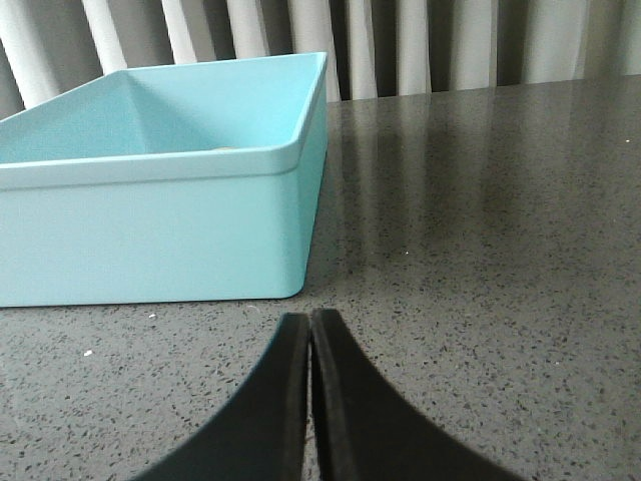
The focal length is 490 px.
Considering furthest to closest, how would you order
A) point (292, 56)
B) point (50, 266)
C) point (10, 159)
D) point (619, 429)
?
point (292, 56) → point (10, 159) → point (50, 266) → point (619, 429)

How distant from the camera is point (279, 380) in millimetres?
82

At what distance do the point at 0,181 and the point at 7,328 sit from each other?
3.91 inches

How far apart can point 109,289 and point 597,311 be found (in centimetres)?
28.8

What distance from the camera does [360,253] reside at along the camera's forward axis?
35.4 centimetres

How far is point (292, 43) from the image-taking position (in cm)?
76.4

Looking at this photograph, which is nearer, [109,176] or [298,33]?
[109,176]

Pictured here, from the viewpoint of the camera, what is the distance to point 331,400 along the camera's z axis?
0.255 feet

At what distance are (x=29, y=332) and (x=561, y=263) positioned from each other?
33.6 cm

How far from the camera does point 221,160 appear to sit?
257 mm

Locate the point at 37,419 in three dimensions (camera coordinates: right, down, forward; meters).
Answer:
(-0.140, 0.099, 0.244)

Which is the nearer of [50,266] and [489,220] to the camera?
[50,266]

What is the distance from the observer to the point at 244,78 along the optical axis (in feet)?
1.803

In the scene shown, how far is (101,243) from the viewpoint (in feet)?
0.954

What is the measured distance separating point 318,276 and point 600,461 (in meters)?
0.185

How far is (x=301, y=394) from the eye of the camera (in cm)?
8.3

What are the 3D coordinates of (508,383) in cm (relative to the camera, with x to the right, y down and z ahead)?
(9.0, 7.9, 23.7)

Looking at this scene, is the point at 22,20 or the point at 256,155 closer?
the point at 256,155

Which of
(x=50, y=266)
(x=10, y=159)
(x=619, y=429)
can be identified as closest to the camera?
(x=619, y=429)

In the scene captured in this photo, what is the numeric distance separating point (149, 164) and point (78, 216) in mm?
59

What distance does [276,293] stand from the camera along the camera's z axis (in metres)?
0.303

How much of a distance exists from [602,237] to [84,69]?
2.635 feet

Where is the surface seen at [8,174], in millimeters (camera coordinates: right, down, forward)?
(-169, -24, 268)
